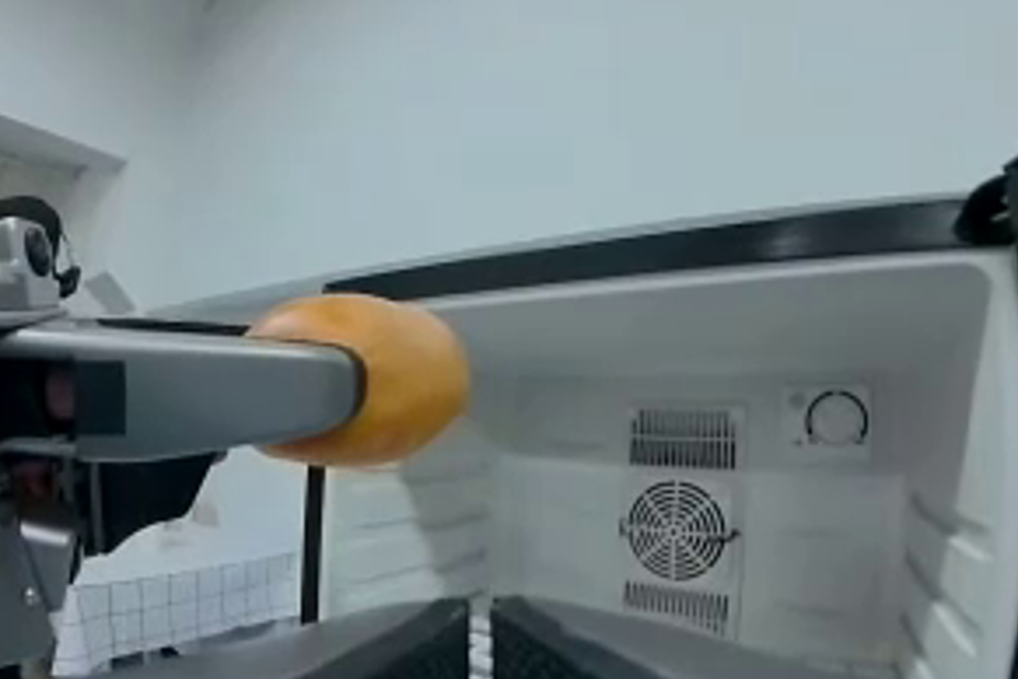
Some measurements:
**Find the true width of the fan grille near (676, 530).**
Best guess: 8.0cm.

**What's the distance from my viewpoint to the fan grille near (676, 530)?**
It's roughly 40.5cm from the lens.

